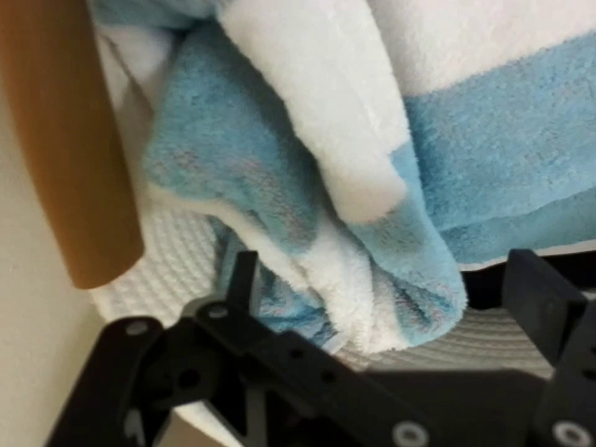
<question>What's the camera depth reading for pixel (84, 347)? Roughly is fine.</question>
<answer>54cm</answer>
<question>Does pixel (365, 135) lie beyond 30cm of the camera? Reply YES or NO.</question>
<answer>NO</answer>
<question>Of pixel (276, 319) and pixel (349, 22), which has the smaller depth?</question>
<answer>Pixel (349, 22)</answer>
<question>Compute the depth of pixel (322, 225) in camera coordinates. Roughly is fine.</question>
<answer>21cm</answer>
